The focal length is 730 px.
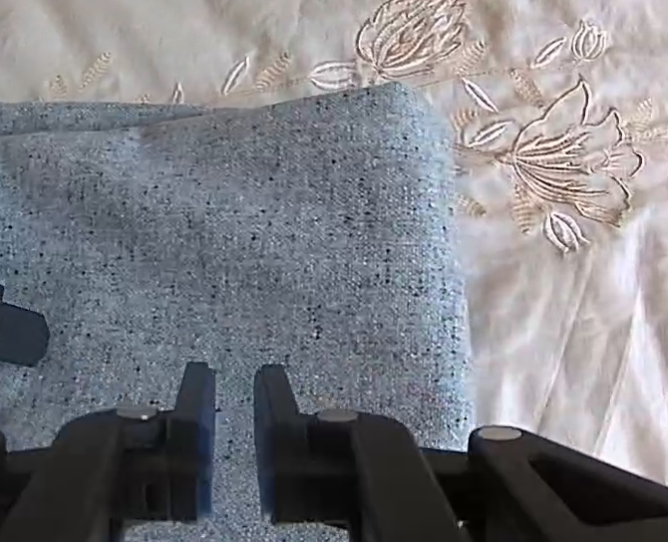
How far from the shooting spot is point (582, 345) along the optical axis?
24.6cm

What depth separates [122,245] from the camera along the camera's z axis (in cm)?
25.5

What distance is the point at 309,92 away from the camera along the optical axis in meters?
0.29

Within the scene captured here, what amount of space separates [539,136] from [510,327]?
0.255 ft

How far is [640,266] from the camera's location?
0.26m

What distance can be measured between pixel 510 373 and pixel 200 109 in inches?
5.97

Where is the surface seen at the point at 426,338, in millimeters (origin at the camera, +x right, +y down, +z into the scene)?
(29, 21, 234)

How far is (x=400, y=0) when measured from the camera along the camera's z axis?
307 mm

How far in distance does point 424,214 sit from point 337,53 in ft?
0.30

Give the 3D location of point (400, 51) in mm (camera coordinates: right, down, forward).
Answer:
(29, -90, 298)

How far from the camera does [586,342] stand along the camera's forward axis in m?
0.25

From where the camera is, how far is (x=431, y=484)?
0.08m

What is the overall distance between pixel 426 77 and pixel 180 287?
0.13 metres

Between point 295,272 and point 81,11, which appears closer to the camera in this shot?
point 295,272

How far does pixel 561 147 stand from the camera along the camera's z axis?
0.28 m

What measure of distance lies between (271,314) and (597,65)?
0.557ft

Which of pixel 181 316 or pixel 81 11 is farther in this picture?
pixel 81 11

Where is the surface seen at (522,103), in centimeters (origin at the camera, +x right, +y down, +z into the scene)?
(7.6, -6.5, 28.5)

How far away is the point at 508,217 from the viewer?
0.27 meters

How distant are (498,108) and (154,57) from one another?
14.5 cm
